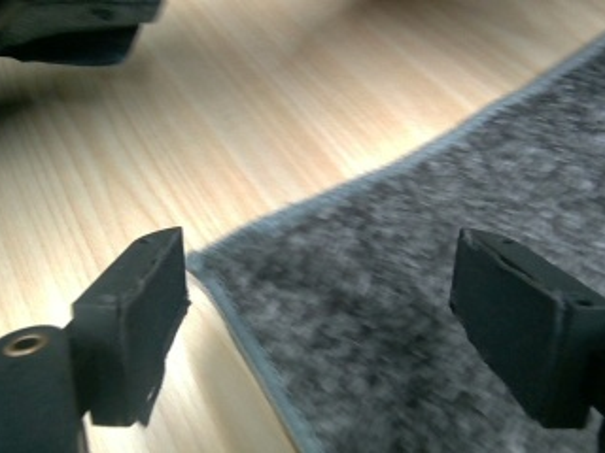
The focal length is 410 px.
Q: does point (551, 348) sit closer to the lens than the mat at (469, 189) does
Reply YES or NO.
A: YES
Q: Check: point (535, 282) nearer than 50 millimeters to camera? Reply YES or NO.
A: NO
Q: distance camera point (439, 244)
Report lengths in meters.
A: around 0.132 meters
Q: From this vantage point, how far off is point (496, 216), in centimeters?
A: around 13.6 centimeters
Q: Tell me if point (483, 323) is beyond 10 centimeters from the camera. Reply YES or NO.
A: NO
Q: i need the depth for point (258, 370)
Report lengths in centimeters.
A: around 11.4 centimeters
